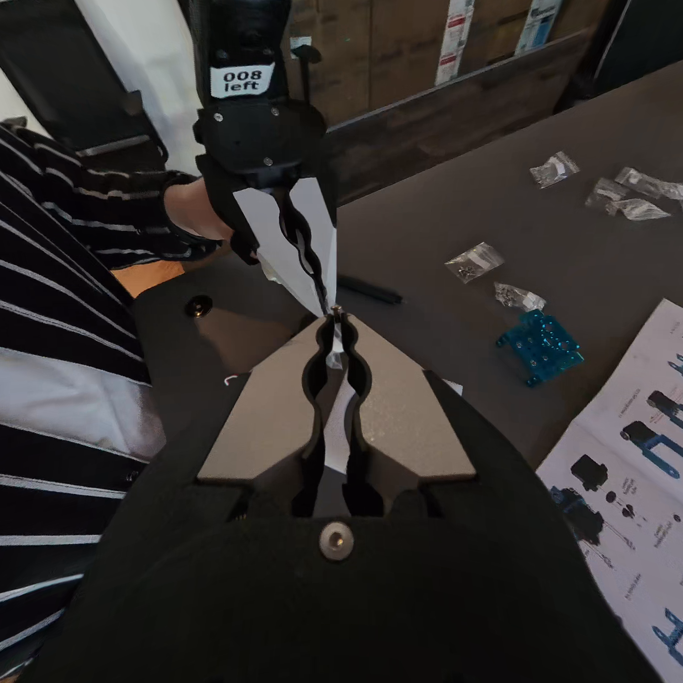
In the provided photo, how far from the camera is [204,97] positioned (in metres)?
0.189

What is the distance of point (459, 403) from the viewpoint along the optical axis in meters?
0.083

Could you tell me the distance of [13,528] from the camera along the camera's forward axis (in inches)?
6.61

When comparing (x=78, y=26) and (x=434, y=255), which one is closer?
(x=434, y=255)

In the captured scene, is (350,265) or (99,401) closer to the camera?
(99,401)

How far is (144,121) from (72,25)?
43.3 centimetres

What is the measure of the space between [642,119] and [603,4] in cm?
429.7

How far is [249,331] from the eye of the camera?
0.342 m

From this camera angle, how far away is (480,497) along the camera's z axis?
0.198ft

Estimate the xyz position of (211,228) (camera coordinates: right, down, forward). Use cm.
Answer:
(-12.2, -10.6, 26.9)

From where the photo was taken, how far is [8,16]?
1.218 m

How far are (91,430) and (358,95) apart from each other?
296.5 centimetres

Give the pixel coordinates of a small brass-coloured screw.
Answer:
(336, 310)

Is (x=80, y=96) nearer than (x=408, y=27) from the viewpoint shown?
Yes

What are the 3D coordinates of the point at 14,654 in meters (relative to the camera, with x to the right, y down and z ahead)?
(-0.190, 0.181, 0.166)

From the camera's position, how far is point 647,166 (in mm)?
437

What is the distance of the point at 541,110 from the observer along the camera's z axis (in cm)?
239.7

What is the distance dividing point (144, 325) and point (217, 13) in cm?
31.8
